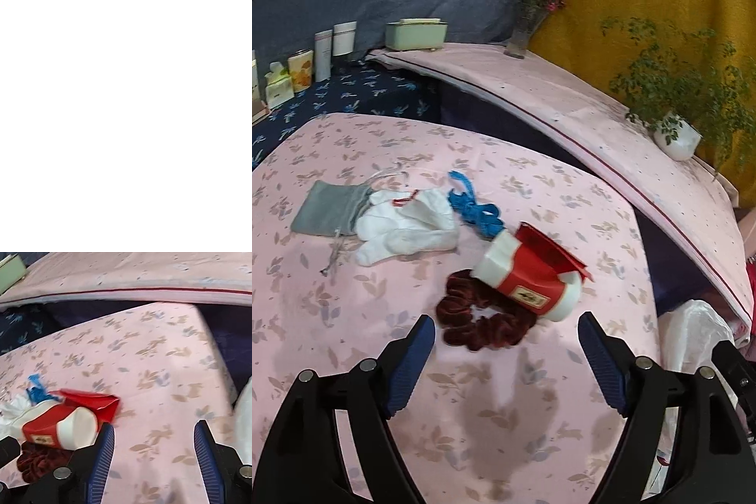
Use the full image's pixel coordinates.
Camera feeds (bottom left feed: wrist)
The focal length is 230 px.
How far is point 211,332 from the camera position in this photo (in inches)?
24.21

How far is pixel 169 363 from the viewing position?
0.32 meters

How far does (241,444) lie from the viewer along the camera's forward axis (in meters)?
0.18

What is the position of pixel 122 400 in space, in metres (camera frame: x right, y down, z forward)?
(-0.005, 0.029, 0.308)

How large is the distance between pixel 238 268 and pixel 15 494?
45.4 cm

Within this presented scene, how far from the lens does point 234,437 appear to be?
7.77 inches

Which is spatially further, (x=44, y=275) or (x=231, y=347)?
(x=44, y=275)

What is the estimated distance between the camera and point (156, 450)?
24.3 cm

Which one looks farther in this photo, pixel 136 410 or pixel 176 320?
pixel 176 320

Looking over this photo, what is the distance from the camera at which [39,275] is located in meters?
0.80

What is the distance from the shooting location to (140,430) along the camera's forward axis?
26.8 cm

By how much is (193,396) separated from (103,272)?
38.5cm

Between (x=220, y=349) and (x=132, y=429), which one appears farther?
(x=220, y=349)

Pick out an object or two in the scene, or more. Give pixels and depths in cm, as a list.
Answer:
- cup (62, 427): 24.2 cm
- higher pink-covered table (209, 258): 42.8 cm

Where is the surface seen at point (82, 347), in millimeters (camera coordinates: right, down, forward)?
(-80, -56, 421)

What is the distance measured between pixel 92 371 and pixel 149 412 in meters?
0.13

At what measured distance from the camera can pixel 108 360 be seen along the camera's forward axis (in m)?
0.37
